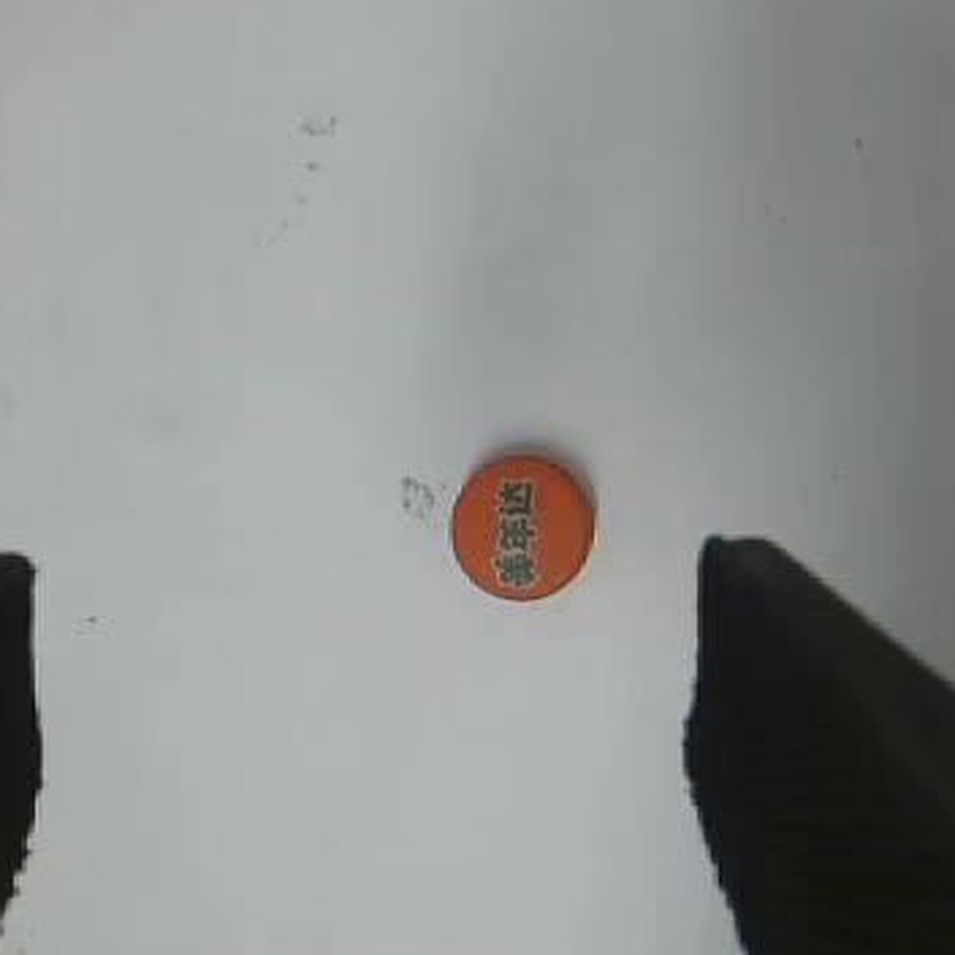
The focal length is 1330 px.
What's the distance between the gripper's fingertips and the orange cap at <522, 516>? 15.1 cm
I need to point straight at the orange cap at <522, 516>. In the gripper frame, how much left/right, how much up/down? 3.4 cm to the right, then 6.5 cm down
